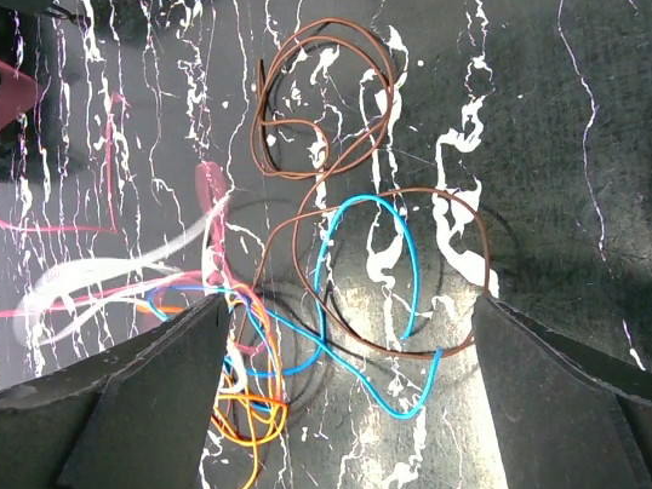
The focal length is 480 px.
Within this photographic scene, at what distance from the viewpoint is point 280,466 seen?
27.5 cm

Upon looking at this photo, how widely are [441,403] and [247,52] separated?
22.4 cm

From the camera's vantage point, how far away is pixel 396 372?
224mm

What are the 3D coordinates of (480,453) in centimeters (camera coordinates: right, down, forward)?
(6.6, 8.9, 19.8)

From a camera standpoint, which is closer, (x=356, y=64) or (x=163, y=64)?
(x=356, y=64)

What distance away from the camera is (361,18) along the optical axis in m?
0.233

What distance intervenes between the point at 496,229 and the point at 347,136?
0.090 metres

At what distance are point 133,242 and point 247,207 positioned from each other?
132mm

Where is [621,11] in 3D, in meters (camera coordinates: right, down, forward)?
(0.105, -0.083, 0.161)

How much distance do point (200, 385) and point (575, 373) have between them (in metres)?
0.087

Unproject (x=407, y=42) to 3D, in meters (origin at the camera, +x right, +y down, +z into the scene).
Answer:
(0.038, -0.093, 0.216)

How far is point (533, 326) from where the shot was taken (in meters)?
0.111

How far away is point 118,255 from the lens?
0.388 meters

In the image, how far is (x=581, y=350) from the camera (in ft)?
0.306

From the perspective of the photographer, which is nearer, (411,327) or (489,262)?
(489,262)

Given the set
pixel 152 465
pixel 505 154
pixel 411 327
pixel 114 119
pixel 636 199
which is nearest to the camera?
pixel 152 465

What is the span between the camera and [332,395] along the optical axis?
0.817ft

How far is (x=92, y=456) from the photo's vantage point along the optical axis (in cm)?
7.4

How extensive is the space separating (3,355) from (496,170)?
59.2 cm

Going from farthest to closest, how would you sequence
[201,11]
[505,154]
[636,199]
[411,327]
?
[201,11] → [411,327] → [505,154] → [636,199]

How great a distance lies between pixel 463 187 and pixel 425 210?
0.020 meters

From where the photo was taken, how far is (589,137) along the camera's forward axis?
6.62 inches
